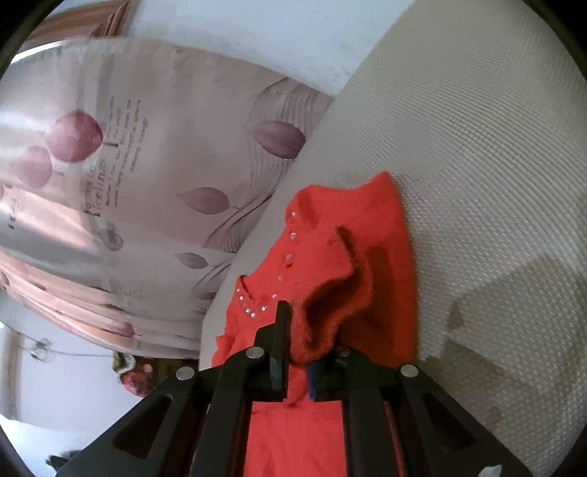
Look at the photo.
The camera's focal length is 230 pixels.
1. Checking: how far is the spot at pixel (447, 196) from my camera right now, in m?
~0.103 m
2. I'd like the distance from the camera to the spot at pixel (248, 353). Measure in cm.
~7.9 cm
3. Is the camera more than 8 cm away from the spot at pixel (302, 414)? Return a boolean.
true
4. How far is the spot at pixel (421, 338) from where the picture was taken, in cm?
~10.0 cm
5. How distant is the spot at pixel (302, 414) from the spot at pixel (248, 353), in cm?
~12.3 cm
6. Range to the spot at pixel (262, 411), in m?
~0.214 m
